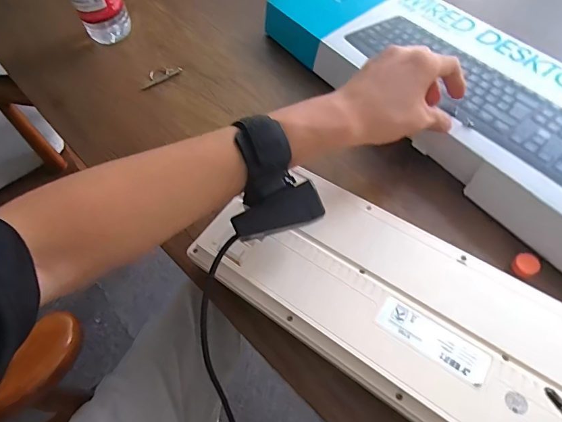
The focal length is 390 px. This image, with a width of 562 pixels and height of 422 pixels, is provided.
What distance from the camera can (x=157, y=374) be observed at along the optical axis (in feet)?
1.527

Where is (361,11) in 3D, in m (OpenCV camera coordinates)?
(0.098, -0.246, 0.488)

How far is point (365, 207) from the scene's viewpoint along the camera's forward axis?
1.193ft

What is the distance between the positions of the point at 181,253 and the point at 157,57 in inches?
12.50

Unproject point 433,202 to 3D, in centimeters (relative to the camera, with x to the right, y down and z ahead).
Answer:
(14.9, -0.8, 39.3)

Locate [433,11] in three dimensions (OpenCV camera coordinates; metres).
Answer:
(0.180, -0.236, 0.474)

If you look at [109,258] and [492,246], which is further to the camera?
[492,246]

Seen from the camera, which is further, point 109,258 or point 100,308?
point 100,308

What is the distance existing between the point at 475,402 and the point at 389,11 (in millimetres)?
426

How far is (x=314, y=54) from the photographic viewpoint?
48.2 centimetres

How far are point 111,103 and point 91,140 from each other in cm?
6.7

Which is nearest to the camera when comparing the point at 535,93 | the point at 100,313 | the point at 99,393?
the point at 535,93

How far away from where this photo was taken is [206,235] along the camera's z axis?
34.8 centimetres

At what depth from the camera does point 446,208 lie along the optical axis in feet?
1.271

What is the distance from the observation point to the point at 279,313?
31.0cm

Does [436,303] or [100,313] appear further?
[100,313]

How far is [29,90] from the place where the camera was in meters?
0.516

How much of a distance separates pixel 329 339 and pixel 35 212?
0.222 meters

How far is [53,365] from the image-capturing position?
391 millimetres

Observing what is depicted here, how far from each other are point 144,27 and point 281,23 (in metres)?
0.212

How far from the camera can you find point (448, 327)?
30.0 cm

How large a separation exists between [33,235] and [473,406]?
30.0cm

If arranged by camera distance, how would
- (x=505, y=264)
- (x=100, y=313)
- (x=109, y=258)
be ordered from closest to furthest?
(x=109, y=258) → (x=505, y=264) → (x=100, y=313)
